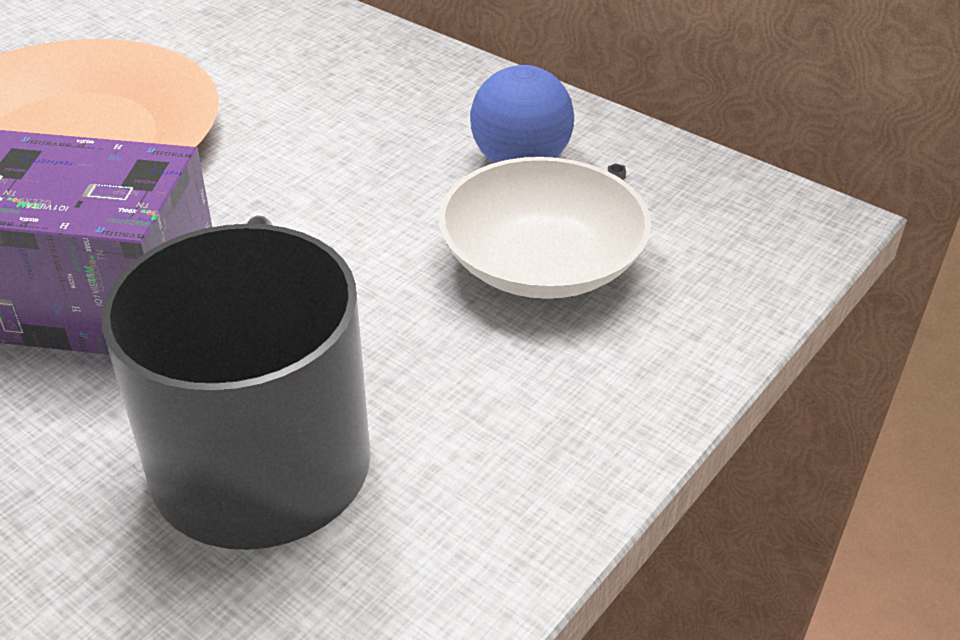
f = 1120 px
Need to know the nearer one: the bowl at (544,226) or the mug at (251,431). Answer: the mug
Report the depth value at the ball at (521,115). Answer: 58.2 cm
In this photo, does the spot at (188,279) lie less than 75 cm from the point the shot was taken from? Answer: yes
